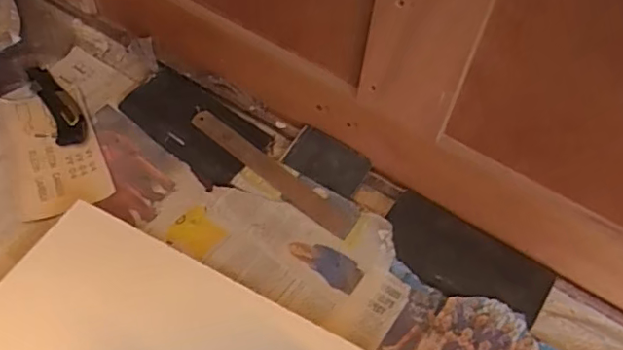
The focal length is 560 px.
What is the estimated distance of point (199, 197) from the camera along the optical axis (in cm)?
63.5

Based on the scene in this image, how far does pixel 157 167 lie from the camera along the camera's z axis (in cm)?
66.2

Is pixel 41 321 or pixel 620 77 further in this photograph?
pixel 41 321

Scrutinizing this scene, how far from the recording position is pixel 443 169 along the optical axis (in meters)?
0.617

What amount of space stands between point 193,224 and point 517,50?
37.5 centimetres

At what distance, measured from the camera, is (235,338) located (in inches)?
21.24

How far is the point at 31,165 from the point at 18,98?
0.387 feet

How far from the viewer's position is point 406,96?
570 mm

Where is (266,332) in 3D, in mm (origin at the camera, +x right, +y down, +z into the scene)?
(-44, 153, 539)

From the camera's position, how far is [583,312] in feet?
1.911

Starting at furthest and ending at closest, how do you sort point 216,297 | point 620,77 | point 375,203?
point 375,203
point 216,297
point 620,77

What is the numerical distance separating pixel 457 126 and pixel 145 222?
352 millimetres

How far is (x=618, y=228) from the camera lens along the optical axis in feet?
1.744

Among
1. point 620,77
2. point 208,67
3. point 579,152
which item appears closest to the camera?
point 620,77

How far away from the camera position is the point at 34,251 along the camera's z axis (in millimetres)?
586

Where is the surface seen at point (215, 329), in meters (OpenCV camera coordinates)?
(-0.094, 0.151, 0.545)

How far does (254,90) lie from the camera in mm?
709

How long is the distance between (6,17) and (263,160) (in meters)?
0.454

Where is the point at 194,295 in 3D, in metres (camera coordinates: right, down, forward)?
(-0.119, 0.122, 0.565)

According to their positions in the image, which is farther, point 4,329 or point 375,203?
point 375,203

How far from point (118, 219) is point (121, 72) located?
245 millimetres

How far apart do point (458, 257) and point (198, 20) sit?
0.428 metres

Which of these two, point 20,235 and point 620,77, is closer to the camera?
point 620,77
